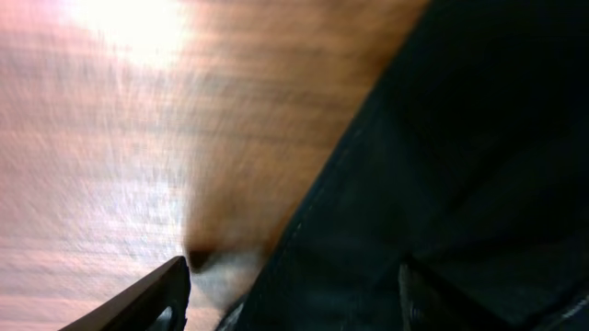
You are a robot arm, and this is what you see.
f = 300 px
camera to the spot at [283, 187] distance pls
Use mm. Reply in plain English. 86 millimeters.
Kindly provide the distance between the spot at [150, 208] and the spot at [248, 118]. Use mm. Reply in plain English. I get 42 millimeters.
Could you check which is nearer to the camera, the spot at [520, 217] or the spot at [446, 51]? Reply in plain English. The nearer one is the spot at [446, 51].
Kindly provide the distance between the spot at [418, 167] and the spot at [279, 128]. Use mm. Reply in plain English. I get 40 millimeters.
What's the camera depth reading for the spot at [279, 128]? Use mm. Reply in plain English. The spot at [279, 128] sits about 79 millimeters away.
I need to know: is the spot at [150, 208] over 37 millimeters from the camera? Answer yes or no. yes
